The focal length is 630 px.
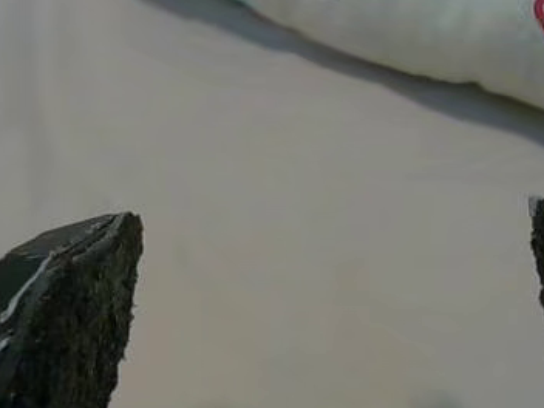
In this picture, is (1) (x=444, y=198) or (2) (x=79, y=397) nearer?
(2) (x=79, y=397)

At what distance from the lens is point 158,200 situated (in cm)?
31.2

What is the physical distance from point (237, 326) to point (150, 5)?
0.255 m

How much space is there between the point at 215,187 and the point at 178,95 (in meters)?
0.078

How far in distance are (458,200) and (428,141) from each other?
0.036 metres

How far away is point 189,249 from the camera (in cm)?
28.9

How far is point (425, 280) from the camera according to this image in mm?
252

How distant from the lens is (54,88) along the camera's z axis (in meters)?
0.392

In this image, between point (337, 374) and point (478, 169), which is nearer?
point (337, 374)

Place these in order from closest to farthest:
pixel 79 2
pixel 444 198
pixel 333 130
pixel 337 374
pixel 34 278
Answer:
1. pixel 34 278
2. pixel 337 374
3. pixel 444 198
4. pixel 333 130
5. pixel 79 2

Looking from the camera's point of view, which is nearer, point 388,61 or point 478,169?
point 478,169

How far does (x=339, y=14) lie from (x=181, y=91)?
0.098 meters

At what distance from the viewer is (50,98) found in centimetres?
38.8

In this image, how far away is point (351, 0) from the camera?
318 millimetres

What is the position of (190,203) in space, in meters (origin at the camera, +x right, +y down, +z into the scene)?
(-0.039, 0.000, 0.306)

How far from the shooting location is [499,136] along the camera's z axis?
28.6 cm

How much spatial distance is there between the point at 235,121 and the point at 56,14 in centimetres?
19.9

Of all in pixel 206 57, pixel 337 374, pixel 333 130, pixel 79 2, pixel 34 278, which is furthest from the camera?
pixel 79 2

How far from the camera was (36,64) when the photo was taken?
0.415m

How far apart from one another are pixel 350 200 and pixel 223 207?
0.059 m

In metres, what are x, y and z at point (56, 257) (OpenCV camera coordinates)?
(-0.027, 0.007, 0.079)

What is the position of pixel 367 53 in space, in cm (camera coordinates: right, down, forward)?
(5.0, -8.0, 33.4)

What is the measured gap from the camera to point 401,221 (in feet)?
0.892
